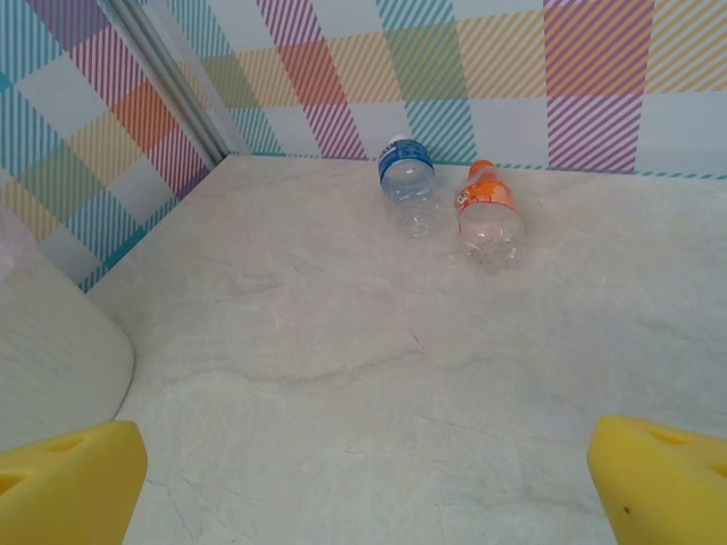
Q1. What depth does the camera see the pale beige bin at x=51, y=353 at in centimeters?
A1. 40.9

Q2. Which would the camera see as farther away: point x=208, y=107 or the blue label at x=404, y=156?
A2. point x=208, y=107

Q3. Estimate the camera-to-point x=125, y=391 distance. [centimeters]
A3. 49.0

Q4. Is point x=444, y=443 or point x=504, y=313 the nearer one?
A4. point x=444, y=443

